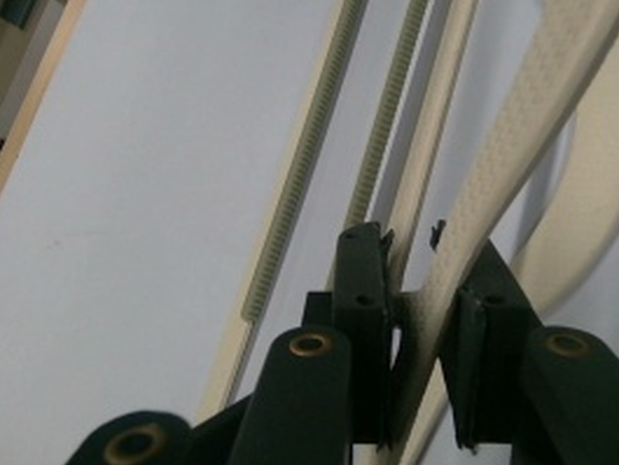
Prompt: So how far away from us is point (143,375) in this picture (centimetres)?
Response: About 21.9 cm.

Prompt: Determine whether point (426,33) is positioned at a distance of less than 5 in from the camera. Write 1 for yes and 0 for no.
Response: 0

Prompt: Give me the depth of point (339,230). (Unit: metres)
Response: About 0.181 m.

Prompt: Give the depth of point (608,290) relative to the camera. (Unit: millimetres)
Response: About 123 mm.

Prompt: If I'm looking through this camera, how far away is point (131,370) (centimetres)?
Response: About 22.5 cm.

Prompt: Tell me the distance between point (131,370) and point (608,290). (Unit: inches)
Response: About 7.4 in.

